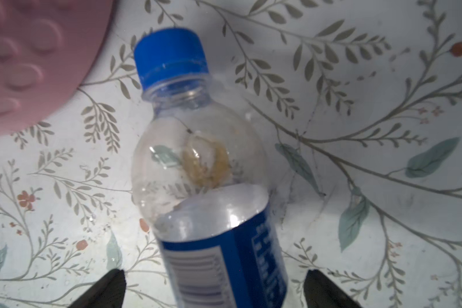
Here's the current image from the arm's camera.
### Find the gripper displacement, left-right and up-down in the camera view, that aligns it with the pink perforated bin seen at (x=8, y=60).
Shift 0.074 meters to the left and 0.089 meters up.

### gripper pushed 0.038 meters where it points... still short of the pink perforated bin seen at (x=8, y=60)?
No.

